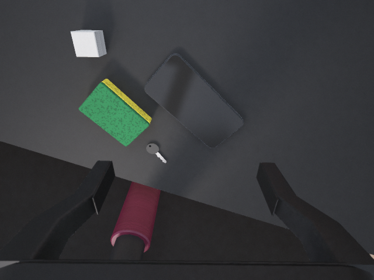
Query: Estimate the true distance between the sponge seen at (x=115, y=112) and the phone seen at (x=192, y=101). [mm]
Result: 117 mm.
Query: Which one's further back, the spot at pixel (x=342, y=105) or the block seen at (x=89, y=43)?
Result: The spot at pixel (x=342, y=105).
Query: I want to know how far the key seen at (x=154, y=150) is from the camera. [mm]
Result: 374 mm.
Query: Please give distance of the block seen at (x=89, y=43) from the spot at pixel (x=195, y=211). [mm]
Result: 727 mm.
